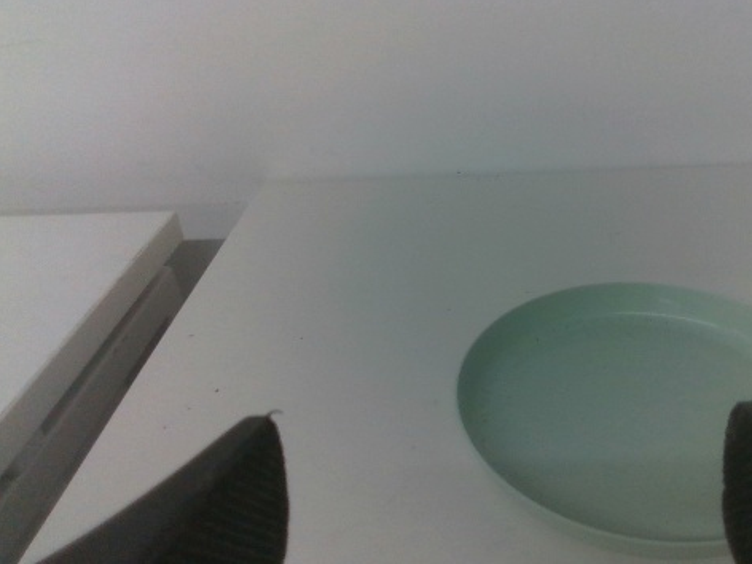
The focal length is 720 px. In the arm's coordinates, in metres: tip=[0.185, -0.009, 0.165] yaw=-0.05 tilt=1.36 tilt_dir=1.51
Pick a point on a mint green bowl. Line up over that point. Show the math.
Mint green bowl: at (611, 372)
Where the gripper would land: below the picture
Offset right in the picture ≈ 0.069 m
Offset up in the picture ≈ 0.220 m
Picture right, in the arm's axes = (cos(yaw), sin(yaw)) = (cos(-0.05), sin(-0.05)) = (0.999, -0.050)
Picture up, in the arm's axes = (-sin(yaw), cos(yaw)) = (0.050, 0.999)
Move = offset right * picture right + offset up * picture up = 0.069 * (0.999, -0.050) + 0.220 * (0.050, 0.999) = (0.080, 0.216) m
New position = tip + move = (0.185, -0.009) + (0.080, 0.216) = (0.265, 0.207) m
Length of the move = sqrt(0.080^2 + 0.216^2) = 0.230 m
Already lined up (within 0.02 m)? 0.230 >= 0.02, so no
